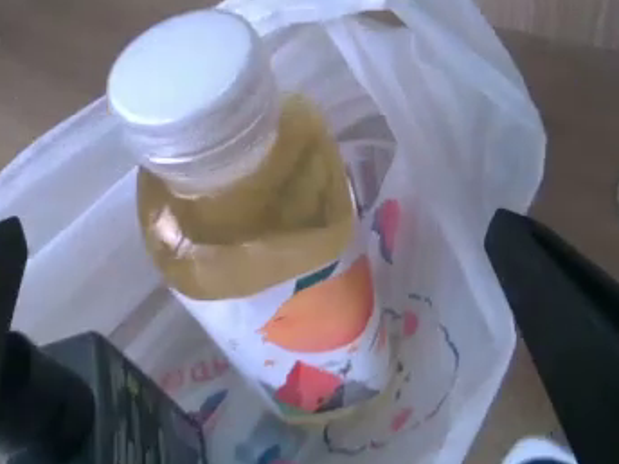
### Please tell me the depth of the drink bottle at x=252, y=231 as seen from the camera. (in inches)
6.4

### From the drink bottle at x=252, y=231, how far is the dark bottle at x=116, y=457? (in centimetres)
8.4

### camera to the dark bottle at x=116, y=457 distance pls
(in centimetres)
17.2

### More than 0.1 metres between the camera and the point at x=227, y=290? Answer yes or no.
Yes

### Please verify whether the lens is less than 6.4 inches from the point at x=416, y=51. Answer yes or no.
No

